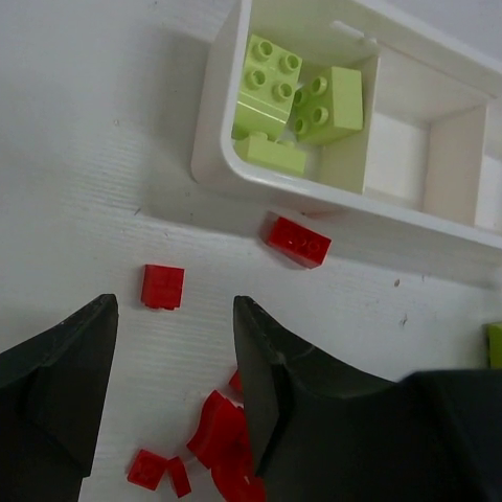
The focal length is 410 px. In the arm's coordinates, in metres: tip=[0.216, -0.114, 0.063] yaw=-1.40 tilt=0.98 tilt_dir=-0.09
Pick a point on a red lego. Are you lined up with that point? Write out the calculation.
Red lego: pixel (164, 281)
Where the gripper would land if lowered vertically: (147, 295)
Gap right in the image ≈ 0.008 m
Gap up in the image ≈ 0.007 m
Image right, in the arm's axes = (cos(yaw), sin(yaw)) = (cos(-1.40), sin(-1.40)) = (0.170, -0.985)
Image up, in the arm's axes = (-sin(yaw), cos(yaw)) = (0.985, 0.170)
Move = gap right * image right + gap up * image up = 0.008 * (0.170, -0.985) + 0.007 * (0.985, 0.170) = (0.008, -0.007) m
Goal = tip + move = (0.216, -0.114) + (0.008, -0.007) = (0.224, -0.121) m
Length of the move = sqrt(0.008^2 + (-0.007)^2) = 0.011 m
Lined up (within 0.02 m)? 0.011 < 0.02, so yes
